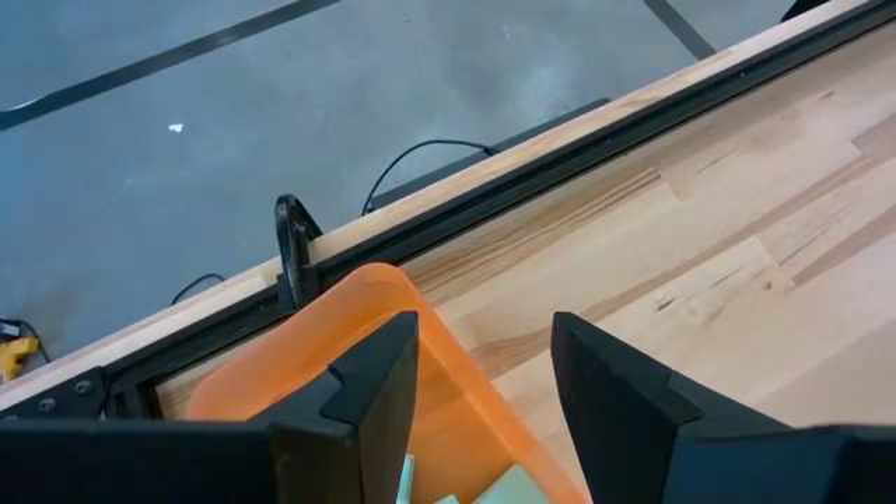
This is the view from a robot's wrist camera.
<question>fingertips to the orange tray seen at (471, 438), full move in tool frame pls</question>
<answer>right by 0.1 centimeters; down by 14.1 centimeters; forward by 12.2 centimeters</answer>
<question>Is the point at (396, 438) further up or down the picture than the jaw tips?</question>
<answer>down</answer>
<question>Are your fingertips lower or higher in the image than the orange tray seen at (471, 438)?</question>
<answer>higher</answer>
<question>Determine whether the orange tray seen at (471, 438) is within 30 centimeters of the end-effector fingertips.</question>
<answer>yes</answer>
